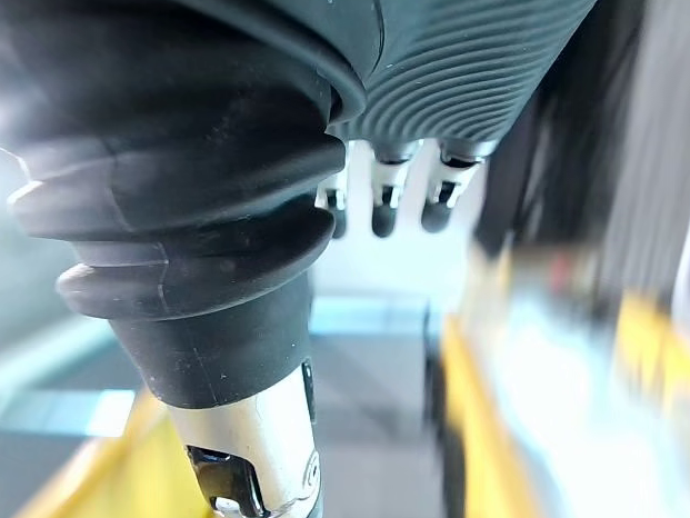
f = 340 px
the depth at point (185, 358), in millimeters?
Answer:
74
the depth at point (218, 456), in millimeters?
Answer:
85
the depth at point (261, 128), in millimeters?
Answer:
59
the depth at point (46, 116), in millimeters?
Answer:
46
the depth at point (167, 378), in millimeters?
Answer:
75
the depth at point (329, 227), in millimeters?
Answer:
81
